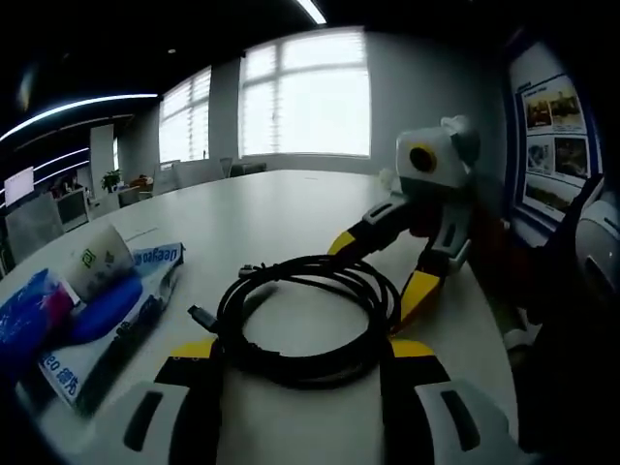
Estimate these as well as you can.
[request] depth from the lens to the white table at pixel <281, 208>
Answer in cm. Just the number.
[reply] 46
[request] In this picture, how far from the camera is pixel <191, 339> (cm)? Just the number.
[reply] 13
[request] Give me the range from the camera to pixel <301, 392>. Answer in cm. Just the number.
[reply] 10
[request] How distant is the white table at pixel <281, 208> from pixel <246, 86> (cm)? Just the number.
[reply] 282
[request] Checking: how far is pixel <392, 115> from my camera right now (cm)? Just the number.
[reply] 158
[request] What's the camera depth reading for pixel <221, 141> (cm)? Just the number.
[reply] 260
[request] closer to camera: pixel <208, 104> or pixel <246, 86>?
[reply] pixel <246, 86>
